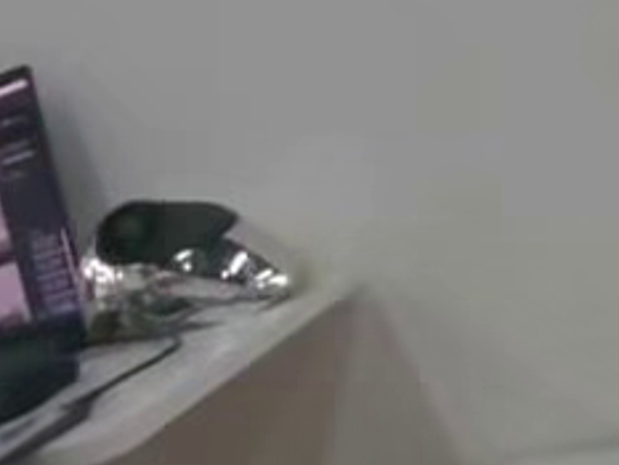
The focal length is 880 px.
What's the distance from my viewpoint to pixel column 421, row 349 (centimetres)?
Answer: 78.3cm
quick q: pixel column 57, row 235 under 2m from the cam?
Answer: Yes
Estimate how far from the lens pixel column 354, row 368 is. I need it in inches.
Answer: 32.1in
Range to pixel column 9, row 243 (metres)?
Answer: 0.898m
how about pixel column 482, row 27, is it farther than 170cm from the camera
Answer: No
